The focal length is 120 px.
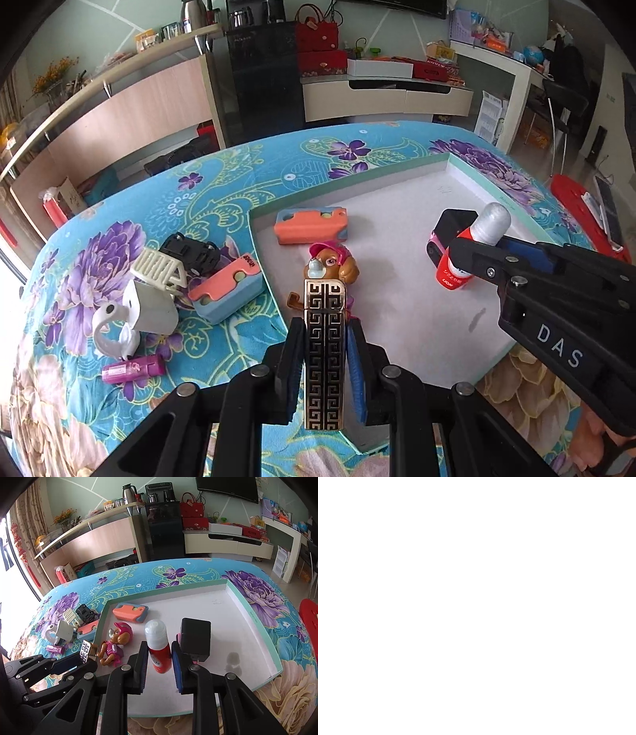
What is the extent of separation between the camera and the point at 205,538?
1.031 m

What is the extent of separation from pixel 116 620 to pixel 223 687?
9.37 inches

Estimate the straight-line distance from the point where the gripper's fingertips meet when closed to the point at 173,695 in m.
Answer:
0.080

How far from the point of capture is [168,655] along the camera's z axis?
0.356ft

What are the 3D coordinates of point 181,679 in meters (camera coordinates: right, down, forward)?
(0.015, 0.042, 0.069)

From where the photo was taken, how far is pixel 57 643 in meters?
0.223

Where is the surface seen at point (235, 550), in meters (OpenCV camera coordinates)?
(0.901, -0.742, 1.072)

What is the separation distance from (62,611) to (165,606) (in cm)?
35.1

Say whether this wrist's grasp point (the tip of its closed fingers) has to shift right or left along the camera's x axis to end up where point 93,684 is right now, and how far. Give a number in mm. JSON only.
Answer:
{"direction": "left", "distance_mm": 41}

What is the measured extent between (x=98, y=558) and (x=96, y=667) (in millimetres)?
1852

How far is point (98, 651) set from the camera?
194mm

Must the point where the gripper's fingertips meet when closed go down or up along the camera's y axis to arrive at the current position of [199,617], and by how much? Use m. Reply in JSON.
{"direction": "up", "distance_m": 0.029}

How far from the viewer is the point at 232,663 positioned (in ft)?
0.498

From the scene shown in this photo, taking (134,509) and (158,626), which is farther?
(134,509)

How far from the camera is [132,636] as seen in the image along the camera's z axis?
0.722 ft

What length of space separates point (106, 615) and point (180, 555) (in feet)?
3.847

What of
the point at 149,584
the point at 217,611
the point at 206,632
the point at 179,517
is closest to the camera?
the point at 206,632

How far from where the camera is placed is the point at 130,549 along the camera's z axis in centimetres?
144.0

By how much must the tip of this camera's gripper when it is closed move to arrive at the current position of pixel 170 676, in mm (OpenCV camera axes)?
(16, 56, 31)

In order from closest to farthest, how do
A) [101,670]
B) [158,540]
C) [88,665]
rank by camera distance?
[88,665], [101,670], [158,540]

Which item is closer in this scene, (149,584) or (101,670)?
(101,670)

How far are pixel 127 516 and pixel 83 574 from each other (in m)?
0.962

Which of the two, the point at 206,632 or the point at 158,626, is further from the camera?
the point at 206,632

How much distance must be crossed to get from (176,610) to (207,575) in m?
0.157

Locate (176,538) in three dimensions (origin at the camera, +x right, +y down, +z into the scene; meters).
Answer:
(0.182, -0.754, 1.050)

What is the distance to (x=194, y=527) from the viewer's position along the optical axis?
1093 mm

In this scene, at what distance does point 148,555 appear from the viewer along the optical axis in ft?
4.251
